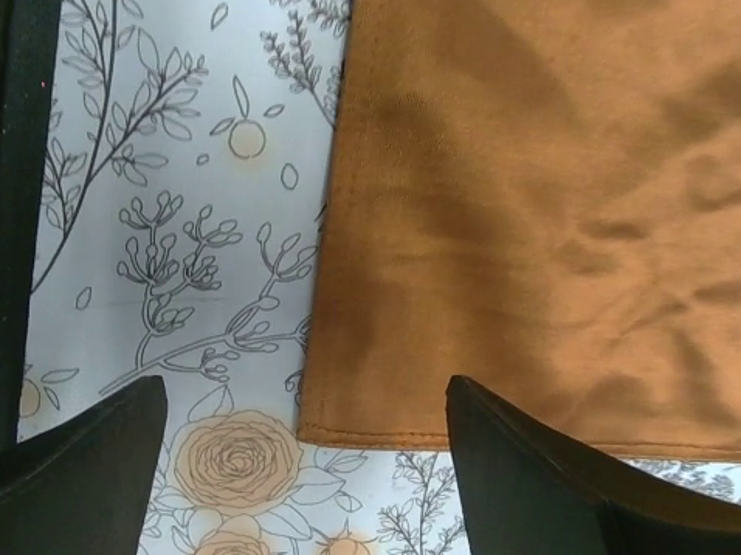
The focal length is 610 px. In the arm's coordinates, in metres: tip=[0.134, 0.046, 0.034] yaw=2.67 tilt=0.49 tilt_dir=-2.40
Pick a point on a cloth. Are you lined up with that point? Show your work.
Cloth: at (565, 214)
Going straight down, the gripper lands at: (288, 339)
Error right in the picture: about 0.078 m
Error up in the picture: about 0.033 m
Picture right, in the arm's axes = (cos(yaw), sin(yaw)) = (cos(2.67), sin(2.67)) = (-0.891, 0.454)
Picture up, in the arm's axes = (-sin(yaw), cos(yaw)) = (-0.454, -0.891)
Move = error right * picture right + error up * picture up = 0.078 * (-0.891, 0.454) + 0.033 * (-0.454, -0.891) = (-0.084, 0.006) m
Target = tip + move = (0.134, 0.046) + (-0.084, 0.006) = (0.050, 0.052) m
Distance to move = sqrt((-0.084)^2 + 0.006^2) = 0.084 m
Lined up (within 0.02 m)? 0.084 >= 0.02, so no
